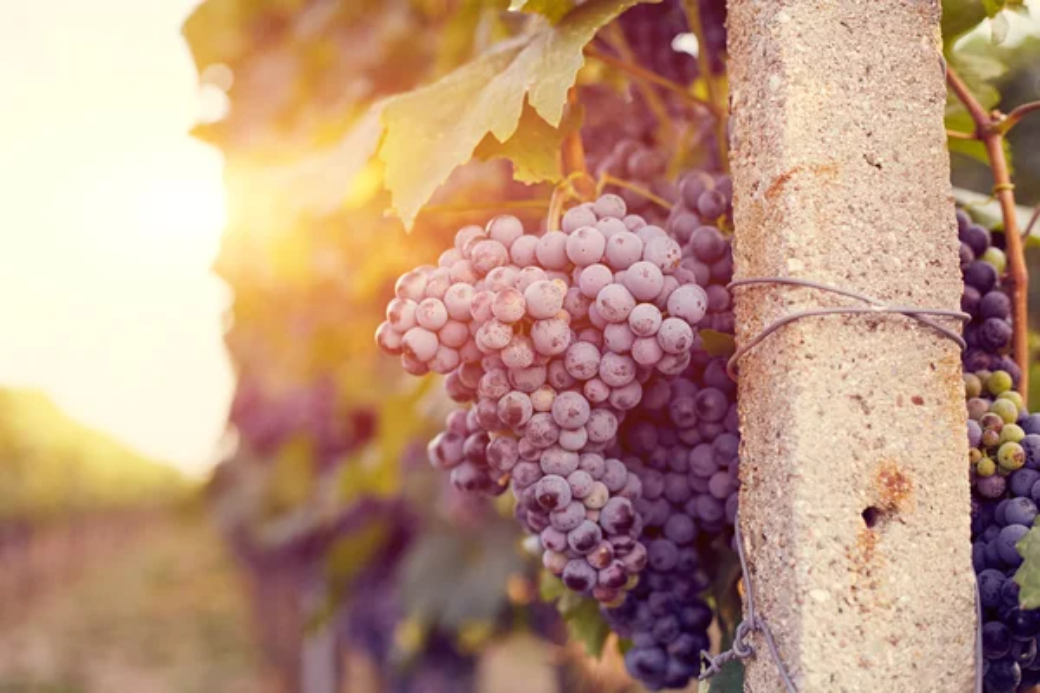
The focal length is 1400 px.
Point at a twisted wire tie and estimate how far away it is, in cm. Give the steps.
Position in the image: (841, 310)
Endpoints: (728, 288), (968, 314)
Size in the image = √((968 - 728)² + (314 - 288)²) = 241 px
Actual size ≈ 9.9 cm
Distance = focal length × actual size / size in the image = 1400 × 9.9 / 241 = 57.5 cm
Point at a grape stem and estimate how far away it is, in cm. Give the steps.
Position in the image: (1006, 200)
Endpoints: (950, 68), (1027, 397)
Size in the image = √((1027 - 950)² + (397 - 68)²) = 338 px
Actual size ≈ 16.7 cm
Distance = focal length × actual size / size in the image = 1400 × 16.7 / 338 = 69.2 cm
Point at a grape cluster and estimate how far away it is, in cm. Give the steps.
Position in the image: (553, 371)
Endpoints: (539, 236), (574, 589)
Size in the image = √((574 - 539)² + (589 - 236)²) = 355 px
Actual size ≈ 16.1 cm
Distance = focal length × actual size / size in the image = 1400 × 16.1 / 355 = 63.5 cm
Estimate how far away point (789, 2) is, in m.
0.590
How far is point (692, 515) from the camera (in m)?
0.683
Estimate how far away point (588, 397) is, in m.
0.630
